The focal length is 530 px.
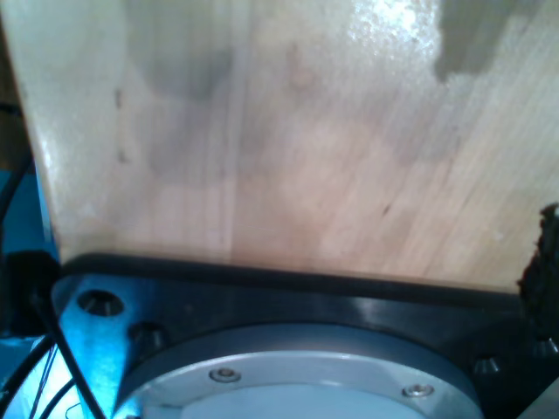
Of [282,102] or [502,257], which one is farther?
[502,257]

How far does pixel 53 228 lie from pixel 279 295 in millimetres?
57

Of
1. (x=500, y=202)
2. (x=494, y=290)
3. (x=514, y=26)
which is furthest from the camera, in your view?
(x=494, y=290)

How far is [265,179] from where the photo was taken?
0.115 m

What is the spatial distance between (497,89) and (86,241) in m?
0.097

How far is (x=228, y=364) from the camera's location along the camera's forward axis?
0.457 feet

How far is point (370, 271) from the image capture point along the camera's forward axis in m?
0.136

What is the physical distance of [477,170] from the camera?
4.40 inches

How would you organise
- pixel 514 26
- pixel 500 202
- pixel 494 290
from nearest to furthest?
pixel 514 26
pixel 500 202
pixel 494 290

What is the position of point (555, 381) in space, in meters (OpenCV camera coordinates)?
(0.090, 0.055, 0.173)

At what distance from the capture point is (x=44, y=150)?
0.110 m

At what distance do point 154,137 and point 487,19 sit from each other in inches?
2.55

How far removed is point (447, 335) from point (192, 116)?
9.1 centimetres

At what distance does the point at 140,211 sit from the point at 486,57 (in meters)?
0.078

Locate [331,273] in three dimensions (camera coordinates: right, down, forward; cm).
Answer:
(1.4, 1.6, 13.6)

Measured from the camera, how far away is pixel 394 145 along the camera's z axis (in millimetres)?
108

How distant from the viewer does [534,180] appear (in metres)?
0.113

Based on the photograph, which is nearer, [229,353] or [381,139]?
[381,139]

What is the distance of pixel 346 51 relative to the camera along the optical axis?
0.094m

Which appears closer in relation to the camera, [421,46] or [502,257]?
[421,46]

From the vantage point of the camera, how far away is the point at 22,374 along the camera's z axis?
0.681 feet

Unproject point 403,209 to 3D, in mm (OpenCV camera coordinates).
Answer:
(28, -1, 120)
